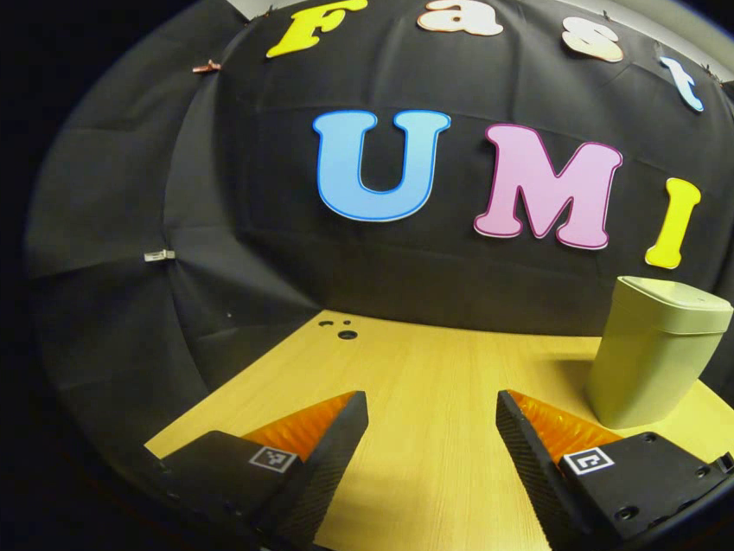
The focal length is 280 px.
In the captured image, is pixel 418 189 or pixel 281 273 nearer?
pixel 418 189

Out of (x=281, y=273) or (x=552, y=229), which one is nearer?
(x=552, y=229)

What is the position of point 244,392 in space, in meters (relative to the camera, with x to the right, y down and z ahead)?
(-0.261, 0.258, 0.476)

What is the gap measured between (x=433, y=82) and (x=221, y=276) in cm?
83.0

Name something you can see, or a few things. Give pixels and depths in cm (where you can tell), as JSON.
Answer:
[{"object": "wooden counter", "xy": [412, 404], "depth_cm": 46.3}, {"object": "bin", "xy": [654, 356], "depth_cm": 20.8}, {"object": "metal clip", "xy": [158, 255]}, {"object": "black cloth wall", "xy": [265, 214], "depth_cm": 74.2}]

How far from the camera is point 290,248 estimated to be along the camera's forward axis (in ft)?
2.517

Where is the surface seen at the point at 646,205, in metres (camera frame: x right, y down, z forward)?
(0.679, -0.209, 0.402)

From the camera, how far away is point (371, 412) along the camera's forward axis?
1.456ft

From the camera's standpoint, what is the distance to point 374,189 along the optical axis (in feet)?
2.090

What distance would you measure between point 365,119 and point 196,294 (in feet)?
2.344

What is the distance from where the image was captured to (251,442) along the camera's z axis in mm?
85

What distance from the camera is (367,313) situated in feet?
2.669

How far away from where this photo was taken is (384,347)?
0.679 m

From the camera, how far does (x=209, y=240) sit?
73.7 cm

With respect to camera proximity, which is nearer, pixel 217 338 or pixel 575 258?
pixel 575 258

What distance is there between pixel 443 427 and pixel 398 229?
50.5cm

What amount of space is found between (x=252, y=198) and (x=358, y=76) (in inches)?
18.85

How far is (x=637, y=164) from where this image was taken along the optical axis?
38.0 centimetres
